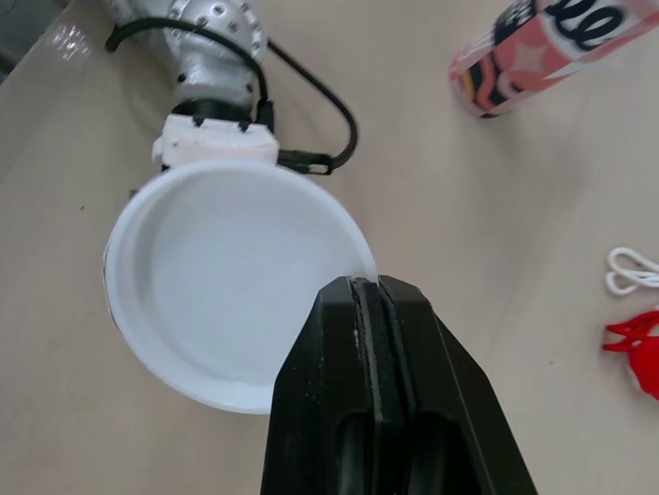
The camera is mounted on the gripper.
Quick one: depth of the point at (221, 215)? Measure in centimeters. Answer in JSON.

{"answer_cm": 10.5}

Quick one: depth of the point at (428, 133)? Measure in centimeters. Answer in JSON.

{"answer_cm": 33.9}

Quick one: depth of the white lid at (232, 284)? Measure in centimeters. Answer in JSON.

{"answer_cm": 11.2}

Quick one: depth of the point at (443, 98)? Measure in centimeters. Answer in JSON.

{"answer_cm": 34.8}

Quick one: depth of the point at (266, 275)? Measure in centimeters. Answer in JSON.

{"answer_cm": 11.2}

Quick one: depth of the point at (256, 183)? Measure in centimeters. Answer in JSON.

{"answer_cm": 10.1}

